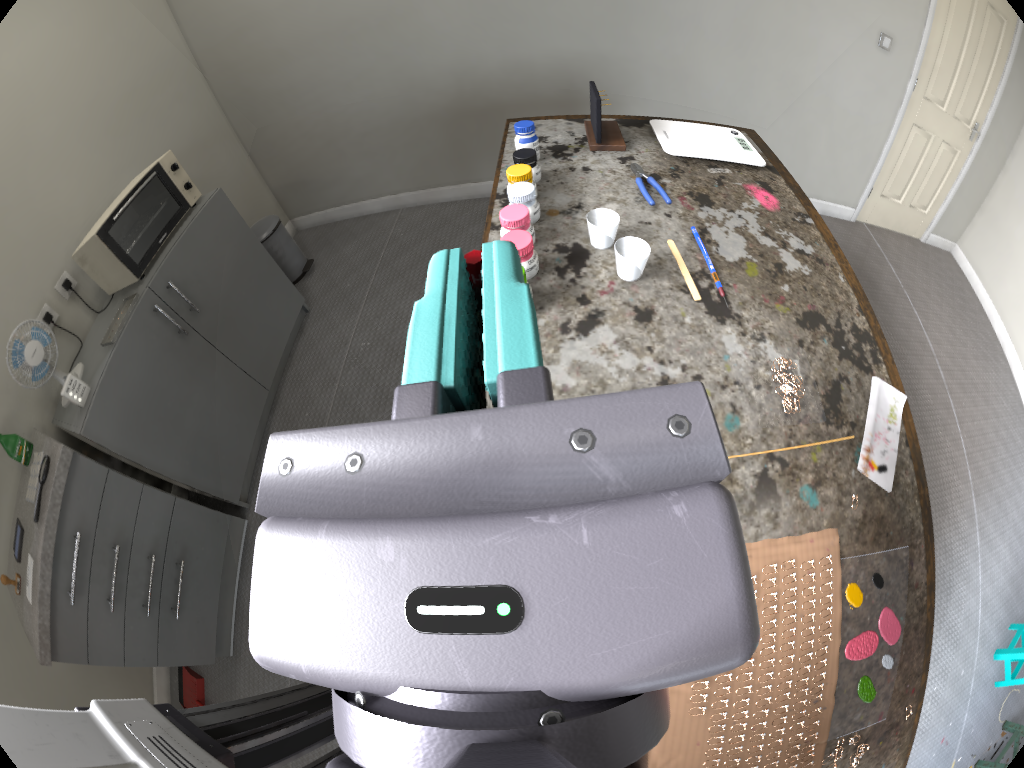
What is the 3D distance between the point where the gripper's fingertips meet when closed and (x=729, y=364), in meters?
0.352

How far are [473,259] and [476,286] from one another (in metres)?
0.010

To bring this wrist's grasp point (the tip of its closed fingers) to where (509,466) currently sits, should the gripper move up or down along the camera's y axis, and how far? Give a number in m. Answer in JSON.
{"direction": "down", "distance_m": 0.047}

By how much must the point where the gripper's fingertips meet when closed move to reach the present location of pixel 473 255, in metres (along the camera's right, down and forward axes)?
(-0.002, -0.007, -0.013)

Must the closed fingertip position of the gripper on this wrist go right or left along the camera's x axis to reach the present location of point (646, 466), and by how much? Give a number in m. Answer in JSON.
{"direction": "right", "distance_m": 0.032}

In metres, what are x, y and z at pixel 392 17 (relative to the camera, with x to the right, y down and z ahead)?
(-0.504, -1.545, 0.996)

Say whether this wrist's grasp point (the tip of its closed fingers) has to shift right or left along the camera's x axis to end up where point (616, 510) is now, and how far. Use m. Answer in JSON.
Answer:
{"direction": "right", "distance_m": 0.026}

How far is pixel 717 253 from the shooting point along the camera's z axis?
0.450m

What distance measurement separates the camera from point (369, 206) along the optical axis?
6.434 feet

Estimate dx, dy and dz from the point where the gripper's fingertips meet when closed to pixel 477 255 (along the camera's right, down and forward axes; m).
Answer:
(-0.001, -0.007, -0.013)

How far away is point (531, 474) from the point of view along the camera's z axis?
6.2 cm

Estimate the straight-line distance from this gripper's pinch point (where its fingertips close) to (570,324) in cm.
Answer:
30.9

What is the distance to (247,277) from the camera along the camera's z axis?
1.219 m

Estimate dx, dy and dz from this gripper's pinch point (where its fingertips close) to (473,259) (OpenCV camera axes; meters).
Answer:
(-0.002, -0.006, -0.014)

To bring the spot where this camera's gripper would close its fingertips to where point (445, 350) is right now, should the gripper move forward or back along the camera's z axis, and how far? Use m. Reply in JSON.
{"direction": "back", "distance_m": 0.038}

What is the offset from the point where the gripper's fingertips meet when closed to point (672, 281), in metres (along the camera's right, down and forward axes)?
(0.212, -0.096, 0.309)

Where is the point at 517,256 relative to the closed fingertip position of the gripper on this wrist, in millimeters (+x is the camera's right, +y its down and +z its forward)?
(11, -4, -21)

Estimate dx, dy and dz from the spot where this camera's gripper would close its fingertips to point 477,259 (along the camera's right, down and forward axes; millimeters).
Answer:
(-1, -5, -14)
